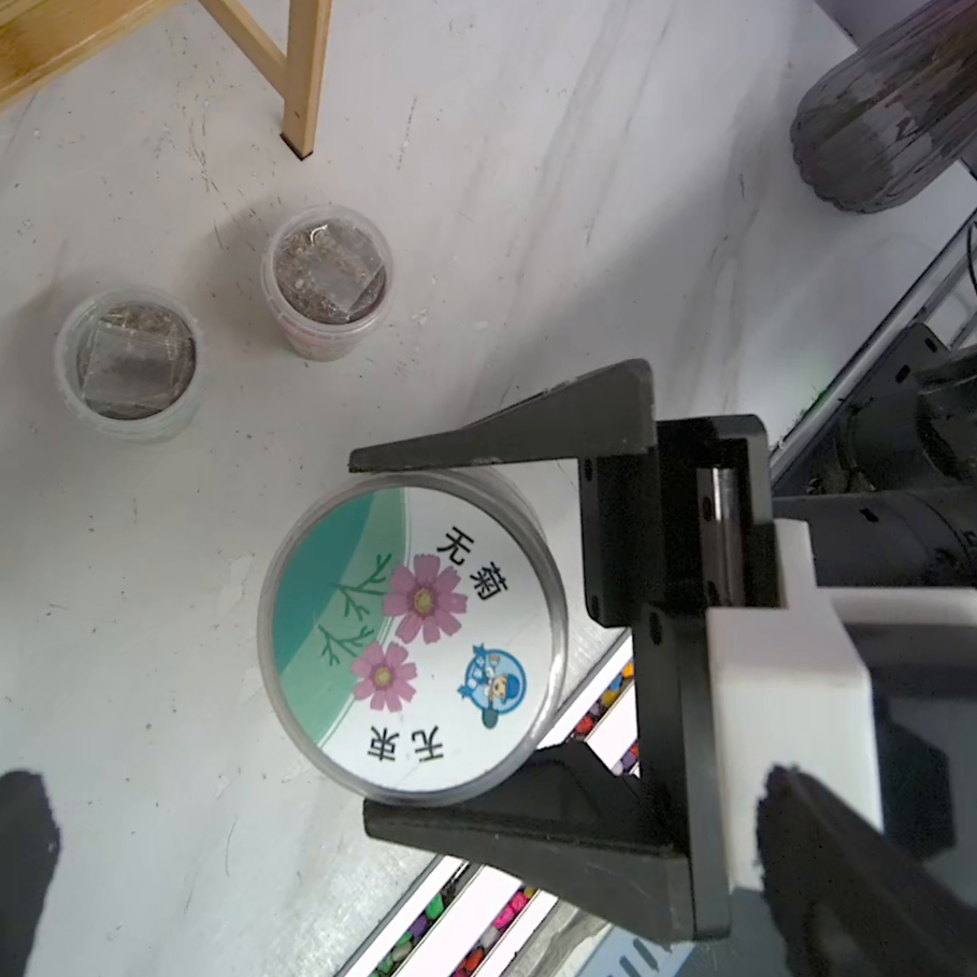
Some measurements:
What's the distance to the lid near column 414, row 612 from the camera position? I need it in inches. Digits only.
7.6
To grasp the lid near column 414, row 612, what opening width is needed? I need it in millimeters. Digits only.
82
